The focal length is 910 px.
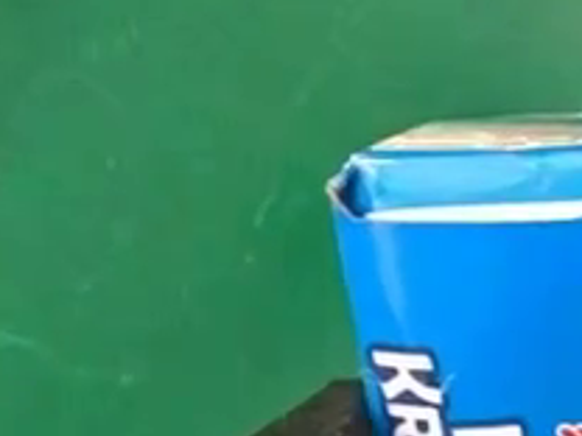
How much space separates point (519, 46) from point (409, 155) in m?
0.122

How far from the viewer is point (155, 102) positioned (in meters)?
0.218

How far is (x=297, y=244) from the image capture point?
216 mm

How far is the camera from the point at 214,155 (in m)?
0.217

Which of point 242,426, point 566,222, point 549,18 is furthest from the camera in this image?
point 242,426

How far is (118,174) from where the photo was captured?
0.725 ft

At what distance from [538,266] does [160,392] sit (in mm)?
157

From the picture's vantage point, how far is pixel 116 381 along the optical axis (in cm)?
22.7

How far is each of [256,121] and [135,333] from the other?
0.058 metres

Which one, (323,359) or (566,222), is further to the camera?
(323,359)

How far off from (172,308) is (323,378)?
3.9cm

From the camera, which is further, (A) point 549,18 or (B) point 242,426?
(B) point 242,426

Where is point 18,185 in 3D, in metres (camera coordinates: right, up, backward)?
(-0.061, 0.007, -0.225)

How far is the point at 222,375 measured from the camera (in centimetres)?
22.3

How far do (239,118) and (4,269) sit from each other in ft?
0.217

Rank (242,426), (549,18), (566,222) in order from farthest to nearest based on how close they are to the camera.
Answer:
(242,426), (549,18), (566,222)

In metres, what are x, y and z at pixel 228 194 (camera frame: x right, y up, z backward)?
(-0.014, 0.005, -0.217)

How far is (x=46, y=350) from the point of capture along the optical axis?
9.02 inches

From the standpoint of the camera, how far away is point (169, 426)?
226 millimetres

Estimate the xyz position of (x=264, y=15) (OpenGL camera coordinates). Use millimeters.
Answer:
(-5, 45, -211)

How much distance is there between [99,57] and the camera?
21.8 centimetres

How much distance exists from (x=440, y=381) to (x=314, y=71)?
133 mm
